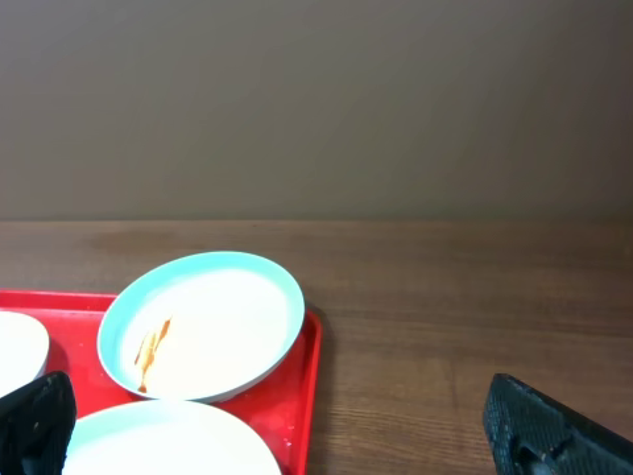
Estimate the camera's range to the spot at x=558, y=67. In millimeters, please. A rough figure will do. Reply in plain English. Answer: Estimated at 534 mm.
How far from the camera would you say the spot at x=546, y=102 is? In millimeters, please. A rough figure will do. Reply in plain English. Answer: Roughly 551 mm.
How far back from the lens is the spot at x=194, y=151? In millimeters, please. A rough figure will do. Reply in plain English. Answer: Estimated at 603 mm.
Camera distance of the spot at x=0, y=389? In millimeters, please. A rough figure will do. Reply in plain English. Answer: It's 327 mm away.
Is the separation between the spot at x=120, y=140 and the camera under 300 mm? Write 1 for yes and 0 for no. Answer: 0
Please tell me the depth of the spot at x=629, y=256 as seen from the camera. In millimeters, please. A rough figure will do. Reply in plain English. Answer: I'd say 510 mm.
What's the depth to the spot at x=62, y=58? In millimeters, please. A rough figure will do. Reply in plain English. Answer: About 553 mm.
